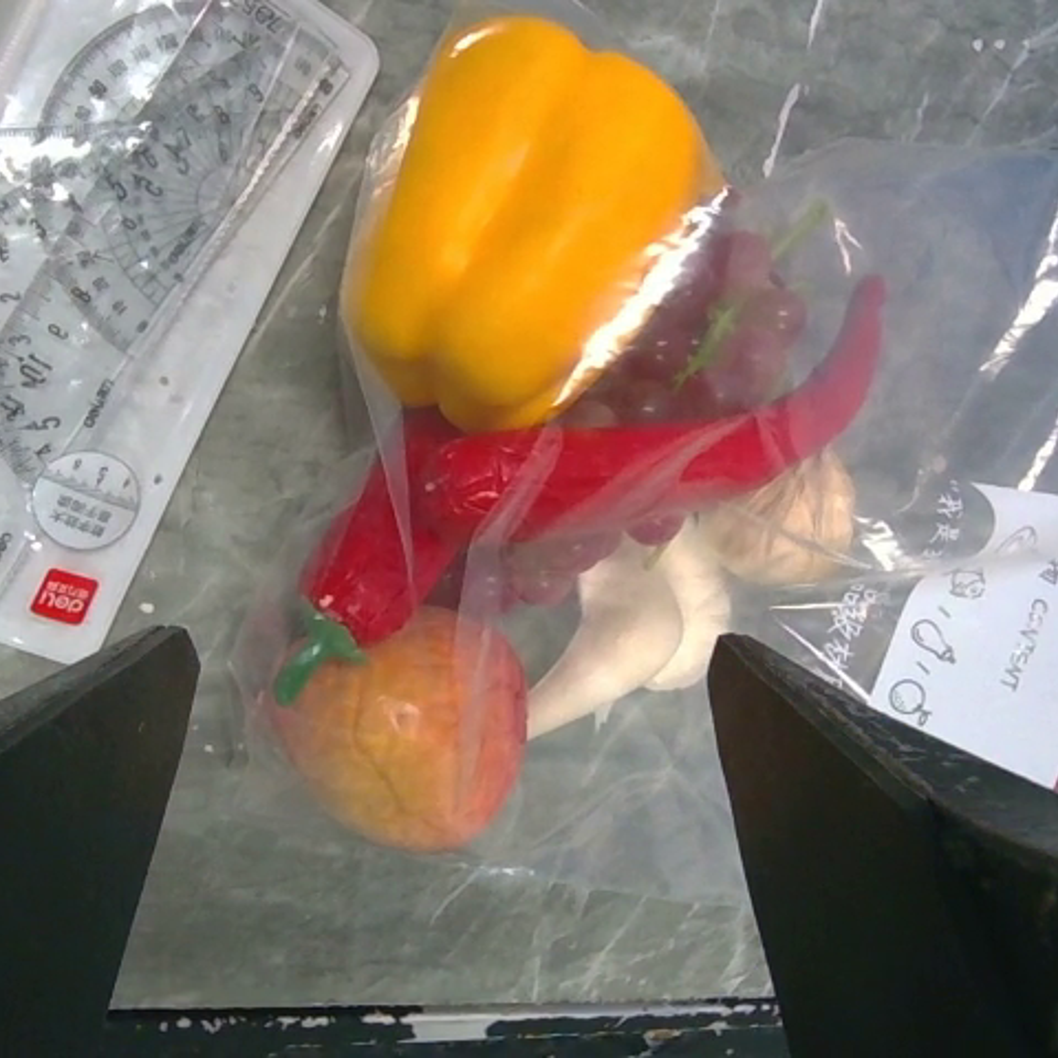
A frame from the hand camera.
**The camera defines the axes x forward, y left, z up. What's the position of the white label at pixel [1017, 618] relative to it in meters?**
(0.239, -0.134, -0.021)

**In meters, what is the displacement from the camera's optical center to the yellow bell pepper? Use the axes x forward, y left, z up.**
(0.191, -0.014, 0.074)

